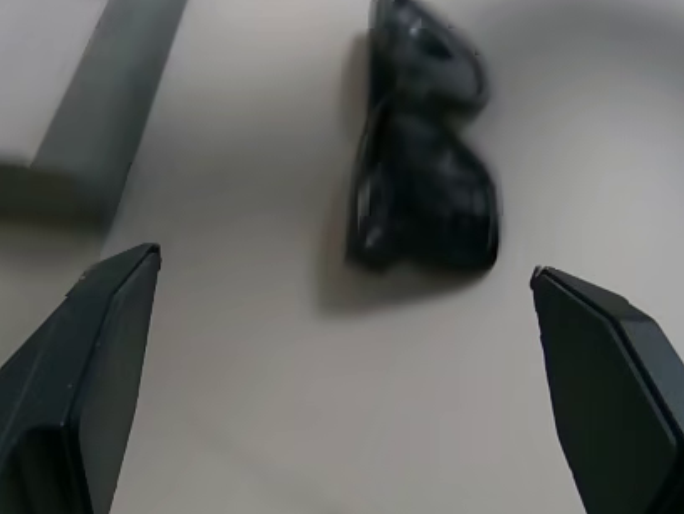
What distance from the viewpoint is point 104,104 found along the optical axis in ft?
0.673

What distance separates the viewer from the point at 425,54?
0.843 feet

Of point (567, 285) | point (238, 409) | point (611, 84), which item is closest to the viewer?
point (567, 285)

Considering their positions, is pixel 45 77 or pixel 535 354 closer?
pixel 535 354

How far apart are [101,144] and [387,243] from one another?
0.092 meters

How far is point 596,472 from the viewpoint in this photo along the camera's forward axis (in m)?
0.102

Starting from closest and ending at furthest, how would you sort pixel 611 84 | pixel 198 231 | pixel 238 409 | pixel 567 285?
pixel 567 285 → pixel 238 409 → pixel 198 231 → pixel 611 84

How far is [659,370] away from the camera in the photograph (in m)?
0.094

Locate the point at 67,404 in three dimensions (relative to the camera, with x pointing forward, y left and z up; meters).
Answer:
(0.078, 0.034, -0.018)

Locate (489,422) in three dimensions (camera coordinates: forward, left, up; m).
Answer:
(0.179, -0.039, -0.044)

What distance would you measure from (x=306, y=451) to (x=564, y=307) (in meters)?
0.080

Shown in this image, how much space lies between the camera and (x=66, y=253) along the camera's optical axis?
7.70 inches

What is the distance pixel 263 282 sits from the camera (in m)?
0.199

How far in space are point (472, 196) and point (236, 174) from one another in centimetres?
8.0

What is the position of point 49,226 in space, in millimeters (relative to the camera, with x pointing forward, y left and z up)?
(201, 93, 9)

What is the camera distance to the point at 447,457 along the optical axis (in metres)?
0.171

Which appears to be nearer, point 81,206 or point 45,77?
point 81,206

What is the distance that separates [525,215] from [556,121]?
0.058m

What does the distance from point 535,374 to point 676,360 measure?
0.097 metres

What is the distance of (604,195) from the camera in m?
0.244

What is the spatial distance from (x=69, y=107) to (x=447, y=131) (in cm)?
12.7

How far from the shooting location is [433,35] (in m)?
0.271

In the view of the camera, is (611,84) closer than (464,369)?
No
